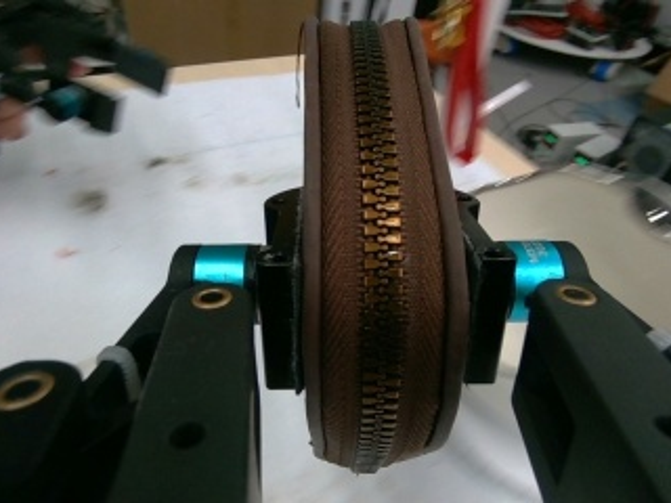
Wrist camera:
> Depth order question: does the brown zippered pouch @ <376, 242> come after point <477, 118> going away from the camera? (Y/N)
N
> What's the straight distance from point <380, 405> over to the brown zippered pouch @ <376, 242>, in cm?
about 2.9 cm
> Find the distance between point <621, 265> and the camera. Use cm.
about 22.3 cm
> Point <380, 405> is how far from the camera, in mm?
about 81 mm
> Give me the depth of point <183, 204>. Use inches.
about 13.6 in
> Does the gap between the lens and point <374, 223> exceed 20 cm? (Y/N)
N
